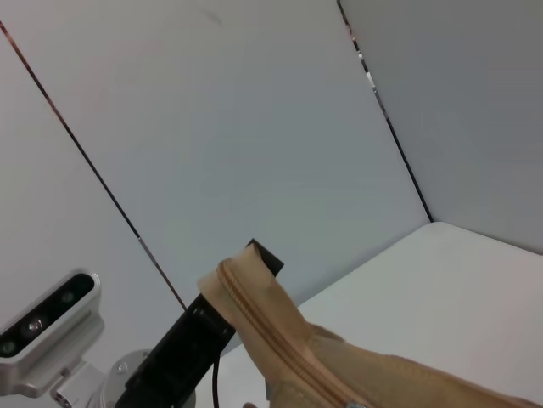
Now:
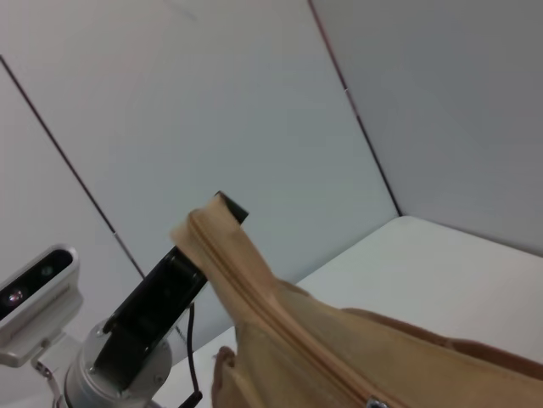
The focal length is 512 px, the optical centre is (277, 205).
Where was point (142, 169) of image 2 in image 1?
[166, 173]
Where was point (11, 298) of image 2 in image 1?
[30, 327]
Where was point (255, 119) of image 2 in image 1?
[282, 121]
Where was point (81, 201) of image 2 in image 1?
[105, 204]
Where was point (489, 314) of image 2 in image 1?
[530, 333]
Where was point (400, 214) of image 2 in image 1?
[431, 219]
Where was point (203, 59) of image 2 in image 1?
[229, 60]
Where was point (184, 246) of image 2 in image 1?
[213, 297]
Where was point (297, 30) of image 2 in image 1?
[326, 28]
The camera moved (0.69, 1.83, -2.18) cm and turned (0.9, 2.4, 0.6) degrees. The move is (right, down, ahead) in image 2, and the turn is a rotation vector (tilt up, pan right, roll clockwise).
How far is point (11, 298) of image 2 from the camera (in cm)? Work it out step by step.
In image 1: (30, 327)
Lens distortion: small
Corrected for the turn = (30, 327) rotated by (-0.9, -2.4, -0.6) degrees = (3, 341)
Parallax in y = 341 − 298 = 43 px
Pixels from centre = 341 − 205 = 136 px
Depth = (focal length × move down − pixels from centre × move ahead) ÷ parallax = (512 × 1.83 − 136 × (-2.18)) ÷ 43 = (936.96 − (-296.48)) ÷ 43 = 1233.44 ÷ 43 = 28.7 cm
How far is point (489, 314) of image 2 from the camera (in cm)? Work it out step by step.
In image 1: (530, 333)
Lens distortion: small
Corrected for the turn = (530, 333) rotated by (-0.9, -2.4, -0.6) degrees = (506, 336)
Parallax in y = 336 − 314 = 22 px
Pixels from centre = 336 − 205 = 131 px
Depth = (focal length × move down − pixels from centre × move ahead) ÷ parallax = (512 × 1.83 − 131 × (-2.18)) ÷ 22 = (936.96 − (-285.58)) ÷ 22 = 1222.54 ÷ 22 = 55.6 cm
